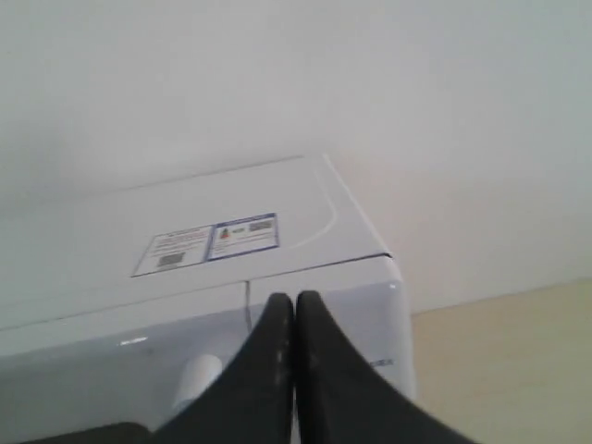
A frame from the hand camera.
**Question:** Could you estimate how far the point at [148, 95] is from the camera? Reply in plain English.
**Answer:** 48.8 cm from the camera.

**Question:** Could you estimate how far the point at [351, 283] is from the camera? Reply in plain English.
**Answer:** 22.7 cm from the camera.

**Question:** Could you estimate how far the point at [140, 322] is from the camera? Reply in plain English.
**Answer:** 23.0 cm from the camera.

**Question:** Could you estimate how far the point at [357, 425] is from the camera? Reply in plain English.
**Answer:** 6.2 cm from the camera.

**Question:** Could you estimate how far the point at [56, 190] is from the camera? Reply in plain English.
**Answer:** 51.8 cm from the camera.

